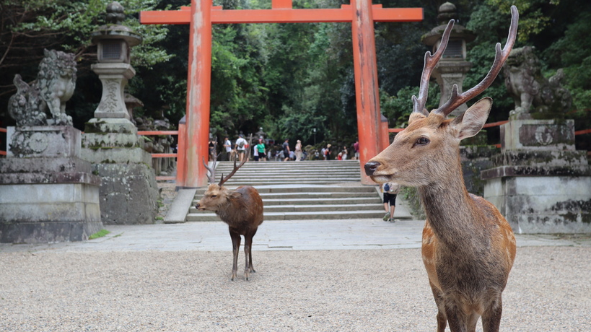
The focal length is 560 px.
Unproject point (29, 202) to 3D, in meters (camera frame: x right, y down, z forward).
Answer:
(-4.11, 0.56, 8.57)

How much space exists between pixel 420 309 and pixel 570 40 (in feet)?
42.7

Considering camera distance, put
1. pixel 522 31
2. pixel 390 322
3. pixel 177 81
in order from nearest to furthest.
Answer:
pixel 390 322 → pixel 522 31 → pixel 177 81

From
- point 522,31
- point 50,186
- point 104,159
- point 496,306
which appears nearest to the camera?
point 496,306

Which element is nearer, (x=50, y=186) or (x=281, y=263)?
(x=281, y=263)

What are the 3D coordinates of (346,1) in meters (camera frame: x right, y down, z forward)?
(2.11, -6.87, 23.24)

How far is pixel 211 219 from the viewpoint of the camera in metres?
11.6

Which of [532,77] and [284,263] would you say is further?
[532,77]

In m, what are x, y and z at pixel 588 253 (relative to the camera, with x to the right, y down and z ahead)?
(3.58, 1.07, 6.90)

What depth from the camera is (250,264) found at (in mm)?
5918

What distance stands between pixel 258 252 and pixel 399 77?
15.0 m

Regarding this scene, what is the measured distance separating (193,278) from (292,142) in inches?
1275

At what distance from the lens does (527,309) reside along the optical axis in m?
4.28

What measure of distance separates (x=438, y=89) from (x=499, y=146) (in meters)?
5.36

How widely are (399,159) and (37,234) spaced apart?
25.3 ft

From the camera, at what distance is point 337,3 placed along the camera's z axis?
78.5 feet

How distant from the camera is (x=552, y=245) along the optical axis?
7.65m

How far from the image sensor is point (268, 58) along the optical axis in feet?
120

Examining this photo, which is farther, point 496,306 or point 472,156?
point 472,156

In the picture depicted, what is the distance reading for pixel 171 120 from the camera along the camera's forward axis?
24.7 metres

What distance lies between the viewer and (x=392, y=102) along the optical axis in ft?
61.6

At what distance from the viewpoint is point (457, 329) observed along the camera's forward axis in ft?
7.97

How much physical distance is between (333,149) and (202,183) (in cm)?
1988
